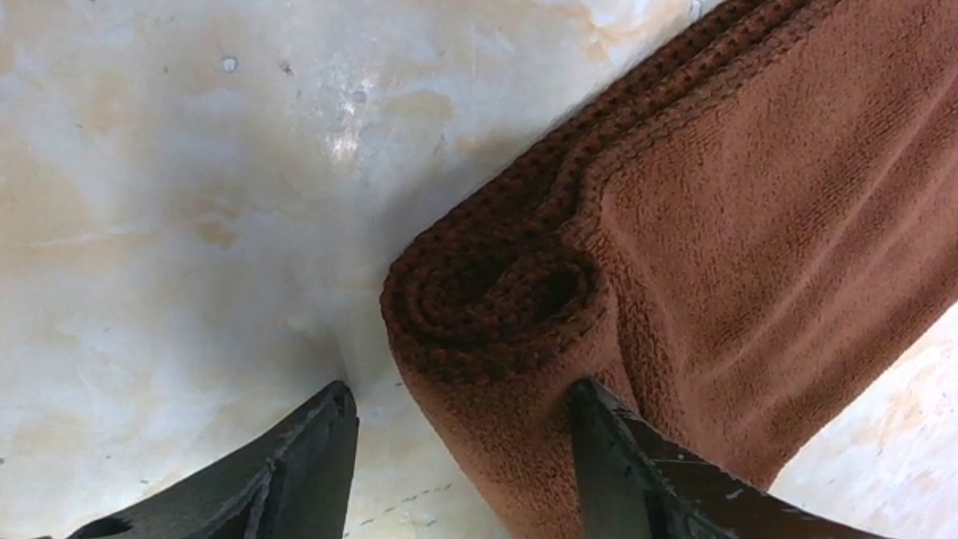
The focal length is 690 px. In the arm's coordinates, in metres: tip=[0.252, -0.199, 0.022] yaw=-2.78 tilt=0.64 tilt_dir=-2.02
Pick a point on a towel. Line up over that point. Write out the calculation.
Towel: pixel (735, 235)
Spot straight below the gripper: (458, 396)
Error right in the image ≈ 0.079 m
Error up in the image ≈ 0.023 m
Image right, in the arm's axes = (cos(yaw), sin(yaw)) = (cos(-2.78), sin(-2.78)) = (-0.935, -0.354)
Image up, in the arm's axes = (-sin(yaw), cos(yaw)) = (0.354, -0.935)
Move = error right * image right + error up * image up = 0.079 * (-0.935, -0.354) + 0.023 * (0.354, -0.935) = (-0.066, -0.049) m
Goal = tip + move = (0.252, -0.199) + (-0.066, -0.049) = (0.186, -0.248) m
Distance to move = sqrt((-0.066)^2 + (-0.049)^2) = 0.082 m
Lined up to begin with (within 0.02 m)? 0.082 >= 0.02, so no
